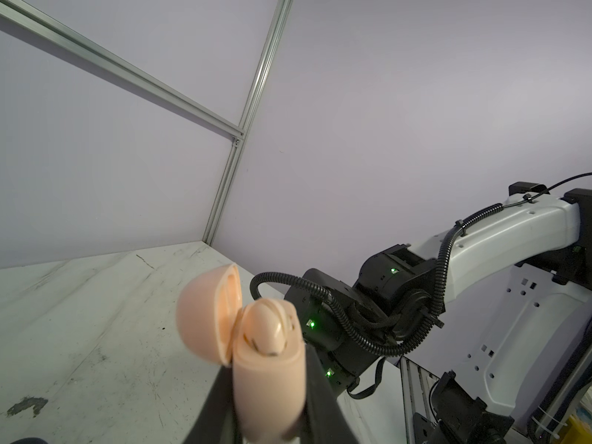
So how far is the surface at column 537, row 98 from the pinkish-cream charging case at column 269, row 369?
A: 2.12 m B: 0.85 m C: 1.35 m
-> B
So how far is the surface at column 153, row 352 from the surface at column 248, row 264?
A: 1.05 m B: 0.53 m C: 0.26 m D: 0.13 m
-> B
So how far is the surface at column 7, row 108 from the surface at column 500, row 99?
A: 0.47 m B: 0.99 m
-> B
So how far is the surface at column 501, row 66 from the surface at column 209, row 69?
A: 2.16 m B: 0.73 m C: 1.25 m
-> B
